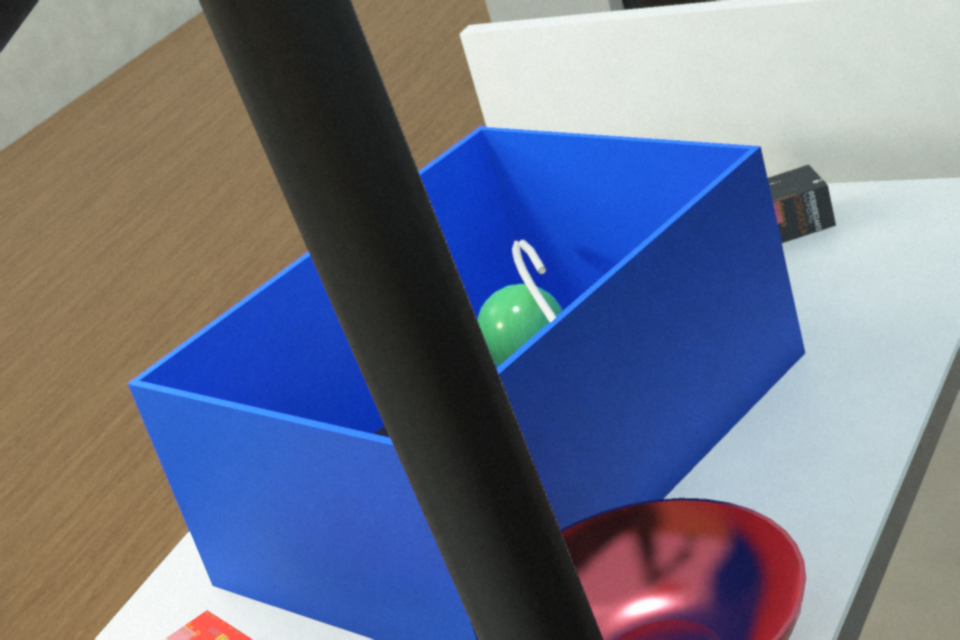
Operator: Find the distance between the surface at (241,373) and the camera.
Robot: ~4.2 feet
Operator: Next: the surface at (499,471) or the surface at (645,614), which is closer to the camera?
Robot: the surface at (499,471)
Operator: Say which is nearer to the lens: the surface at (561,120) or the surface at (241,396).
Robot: the surface at (241,396)
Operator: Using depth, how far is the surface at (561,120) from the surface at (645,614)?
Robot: ~2.4 feet
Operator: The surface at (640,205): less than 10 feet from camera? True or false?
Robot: true
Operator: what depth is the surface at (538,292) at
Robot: ~4.4 feet
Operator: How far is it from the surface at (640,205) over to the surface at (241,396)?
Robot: ~1.1 feet
